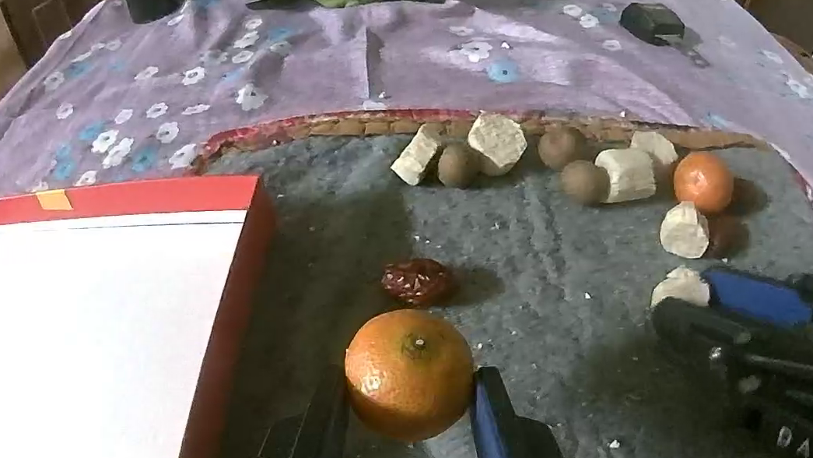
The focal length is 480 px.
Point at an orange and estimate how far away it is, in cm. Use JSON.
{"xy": [410, 375], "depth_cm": 10.8}
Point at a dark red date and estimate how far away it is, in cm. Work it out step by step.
Position in the image: (418, 282)
Endpoints: (380, 283), (456, 283)
Span in the image = 456 − 380 = 76 px
True span ≈ 3.0 cm
Depth = focal length × true span / span in the image = 480 × 3.0 / 76 = 18.9 cm
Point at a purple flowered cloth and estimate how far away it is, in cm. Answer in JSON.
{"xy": [336, 56], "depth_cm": 32.8}
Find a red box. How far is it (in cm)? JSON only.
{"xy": [227, 321], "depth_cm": 16.1}
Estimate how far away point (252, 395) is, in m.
0.169
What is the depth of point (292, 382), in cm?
17.2
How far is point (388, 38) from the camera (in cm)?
34.0
